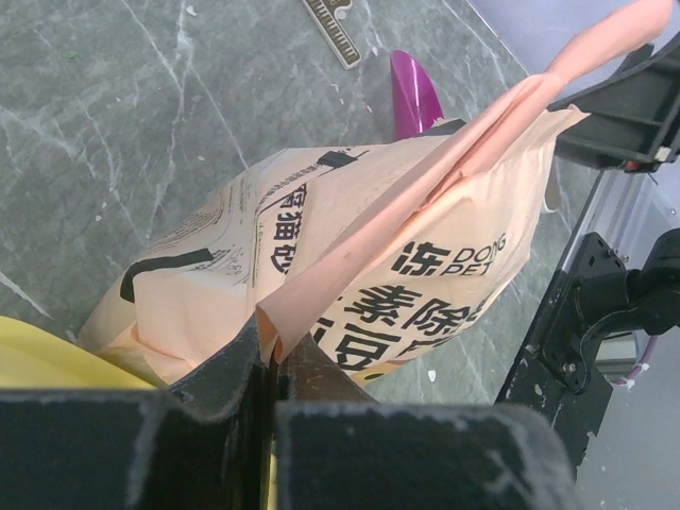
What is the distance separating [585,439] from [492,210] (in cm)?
45.7

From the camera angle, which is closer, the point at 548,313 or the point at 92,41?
the point at 92,41

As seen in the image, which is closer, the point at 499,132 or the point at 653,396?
the point at 499,132

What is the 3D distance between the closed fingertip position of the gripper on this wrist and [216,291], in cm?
3.5

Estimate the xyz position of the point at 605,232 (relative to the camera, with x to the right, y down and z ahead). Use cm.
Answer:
(33.5, -2.9, 61.1)

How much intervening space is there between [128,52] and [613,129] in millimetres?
364

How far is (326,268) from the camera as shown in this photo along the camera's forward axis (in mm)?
110

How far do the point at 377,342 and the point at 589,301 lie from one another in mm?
414

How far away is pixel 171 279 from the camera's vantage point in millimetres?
184

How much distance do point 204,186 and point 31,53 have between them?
0.16 meters

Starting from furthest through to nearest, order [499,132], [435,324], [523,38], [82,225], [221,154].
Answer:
[523,38], [221,154], [82,225], [435,324], [499,132]

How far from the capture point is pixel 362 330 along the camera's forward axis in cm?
17.4

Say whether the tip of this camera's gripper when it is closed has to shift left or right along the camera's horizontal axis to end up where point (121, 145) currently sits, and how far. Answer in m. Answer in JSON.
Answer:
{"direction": "left", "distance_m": 0.145}

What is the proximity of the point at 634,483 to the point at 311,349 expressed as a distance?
56.7 cm

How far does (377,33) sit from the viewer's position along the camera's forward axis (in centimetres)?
50.3

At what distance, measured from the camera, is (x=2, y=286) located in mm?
271

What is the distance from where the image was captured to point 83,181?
31.2 cm

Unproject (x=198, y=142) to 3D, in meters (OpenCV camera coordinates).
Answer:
(-0.116, -0.091, 0.364)

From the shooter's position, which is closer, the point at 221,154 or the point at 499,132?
the point at 499,132

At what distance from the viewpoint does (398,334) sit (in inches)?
7.02

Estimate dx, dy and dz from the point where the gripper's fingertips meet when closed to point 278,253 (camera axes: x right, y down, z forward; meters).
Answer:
(-0.003, -0.019, 0.012)

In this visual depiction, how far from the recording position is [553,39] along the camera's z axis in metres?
0.64

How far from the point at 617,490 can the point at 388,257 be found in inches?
20.32

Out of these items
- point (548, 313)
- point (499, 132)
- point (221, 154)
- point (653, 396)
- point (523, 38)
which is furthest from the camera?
point (523, 38)

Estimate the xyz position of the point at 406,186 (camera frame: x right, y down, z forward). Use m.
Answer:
(0.016, -0.017, 0.117)

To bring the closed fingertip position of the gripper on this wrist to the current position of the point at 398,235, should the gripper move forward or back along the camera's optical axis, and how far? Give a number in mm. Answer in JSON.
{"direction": "back", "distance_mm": 19}

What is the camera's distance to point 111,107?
1.099 ft
